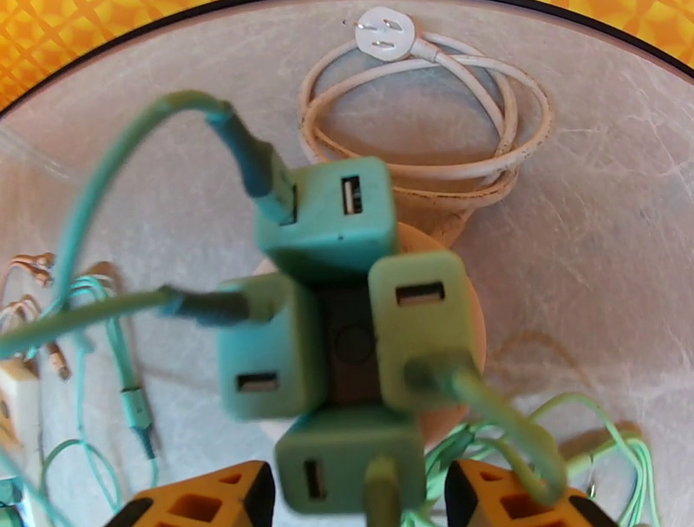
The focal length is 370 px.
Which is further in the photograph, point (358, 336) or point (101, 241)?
point (101, 241)

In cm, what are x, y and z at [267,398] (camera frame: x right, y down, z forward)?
(-2.4, 3.0, 9.1)

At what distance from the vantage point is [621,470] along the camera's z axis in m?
0.134

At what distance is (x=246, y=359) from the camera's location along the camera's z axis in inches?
3.68

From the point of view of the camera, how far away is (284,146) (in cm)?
18.6

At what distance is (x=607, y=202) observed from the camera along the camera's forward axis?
6.29 inches

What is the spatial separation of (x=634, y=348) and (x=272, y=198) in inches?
7.25

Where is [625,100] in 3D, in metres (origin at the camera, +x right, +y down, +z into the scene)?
(0.182, -0.125, 0.168)

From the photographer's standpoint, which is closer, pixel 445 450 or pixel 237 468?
pixel 237 468

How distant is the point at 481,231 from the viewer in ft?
0.543

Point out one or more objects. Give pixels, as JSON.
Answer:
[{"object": "round beige socket hub", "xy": [478, 331]}]

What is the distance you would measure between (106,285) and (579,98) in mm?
319

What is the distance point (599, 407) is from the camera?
0.471 feet

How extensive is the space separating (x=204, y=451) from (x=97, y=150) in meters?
0.232

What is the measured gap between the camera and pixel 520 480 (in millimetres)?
70

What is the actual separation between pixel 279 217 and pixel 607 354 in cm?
16.4

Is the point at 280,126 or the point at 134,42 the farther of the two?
the point at 134,42

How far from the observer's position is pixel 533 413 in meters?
0.148
